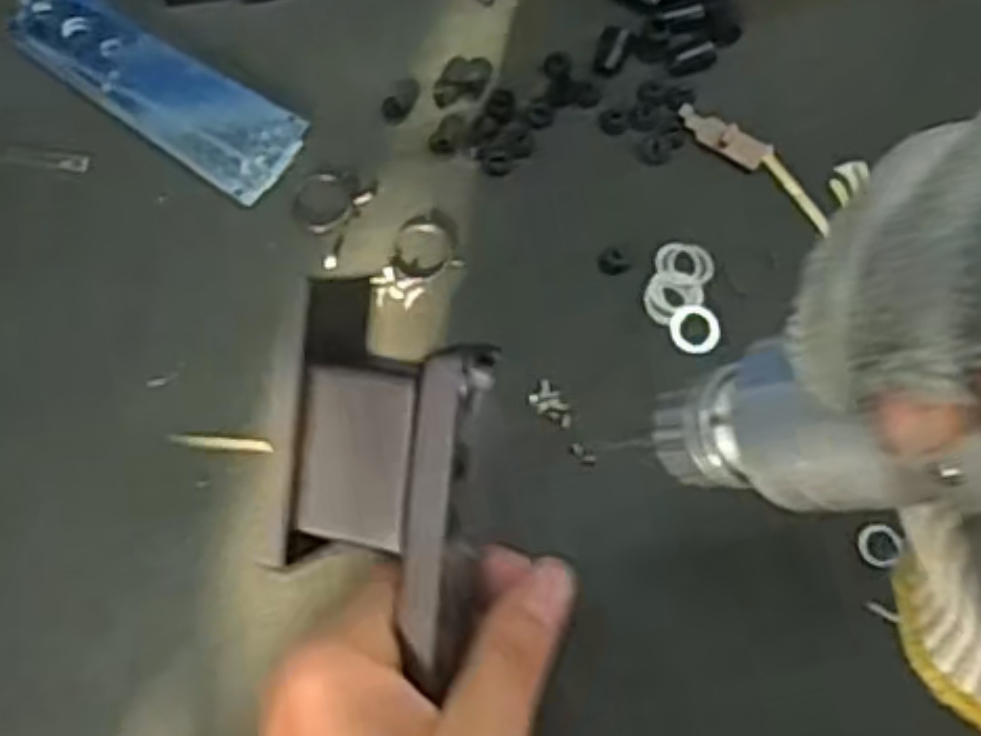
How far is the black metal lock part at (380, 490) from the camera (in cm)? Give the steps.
Opposite edges: (469, 344), (438, 702)
Actual size ~ 10.4 cm
Size in pixels = sqrt((469 - 438)**2 + (702 - 344)**2) = 359 px
Focal length ~ 1190 px
Depth = focal length * actual size / size in pixels = 1190 * 10.4 / 359 = 34.5 cm
